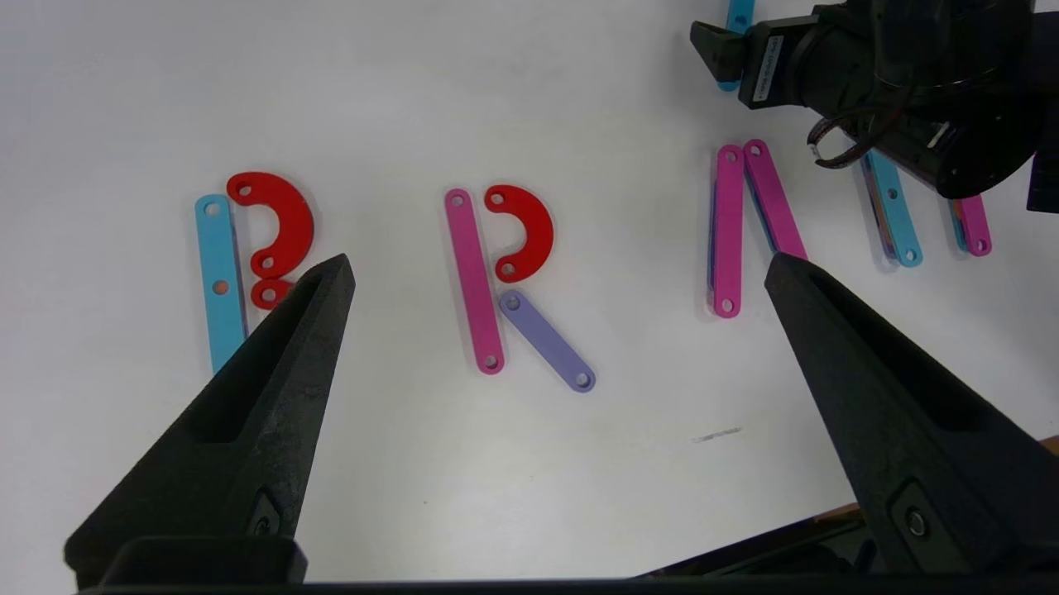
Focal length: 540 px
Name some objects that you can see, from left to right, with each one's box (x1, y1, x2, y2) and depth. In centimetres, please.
- red curved plastic piece: [227, 172, 314, 279]; 34.6 cm
- red curved plastic piece: [251, 279, 294, 310]; 34.0 cm
- pink plastic strip: [445, 188, 505, 375]; 36.0 cm
- red curved plastic piece: [485, 185, 554, 283]; 37.6 cm
- purple plastic strip: [500, 290, 596, 393]; 36.4 cm
- pink plastic strip: [711, 145, 745, 319]; 38.6 cm
- pink plastic strip: [743, 139, 808, 259]; 40.2 cm
- pink plastic strip: [953, 195, 993, 257]; 42.7 cm

